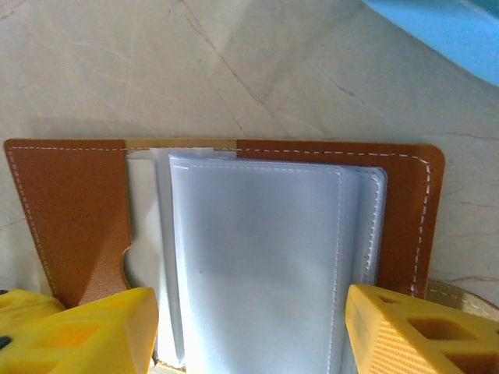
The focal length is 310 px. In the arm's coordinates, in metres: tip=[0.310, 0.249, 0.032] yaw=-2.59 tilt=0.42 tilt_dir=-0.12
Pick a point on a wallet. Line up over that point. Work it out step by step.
Wallet: pixel (299, 194)
Where the gripper would land: (259, 289)
Offset right in the image ≈ 0.012 m
Offset up in the image ≈ 0.033 m
Image right, in the arm's axes = (cos(yaw), sin(yaw)) = (cos(-2.59), sin(-2.59)) = (-0.852, -0.524)
Image up, in the arm's axes = (-sin(yaw), cos(yaw)) = (0.524, -0.852)
Move = offset right × image right + offset up × image up = 0.012 × (-0.852, -0.524) + 0.033 × (0.524, -0.852) = (0.007, -0.034) m
Goal = tip + move = (0.310, 0.249) + (0.007, -0.034) = (0.317, 0.215) m
Distance to move = √(0.007² + (-0.034)²) = 0.035 m
Lined up to begin with (within 0.02 m)? 0.035 ≥ 0.02, so no
